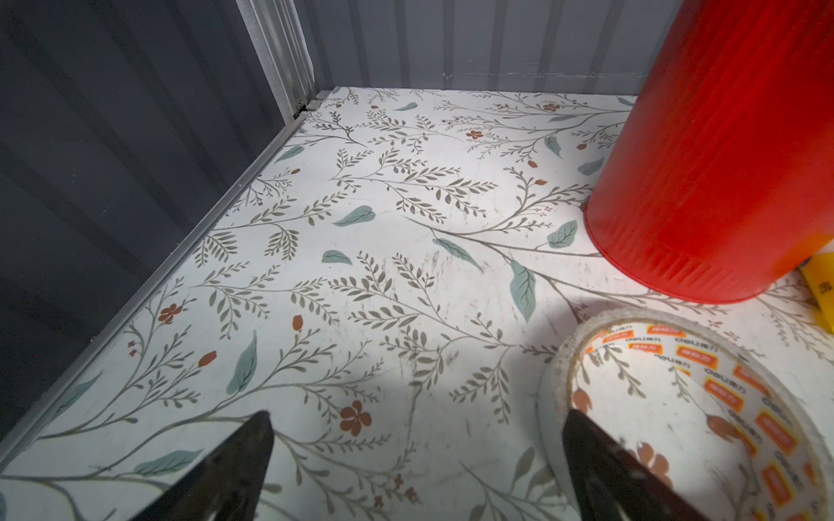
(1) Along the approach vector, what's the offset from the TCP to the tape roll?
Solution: 29 millimetres
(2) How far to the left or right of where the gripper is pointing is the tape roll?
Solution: right 127 millimetres
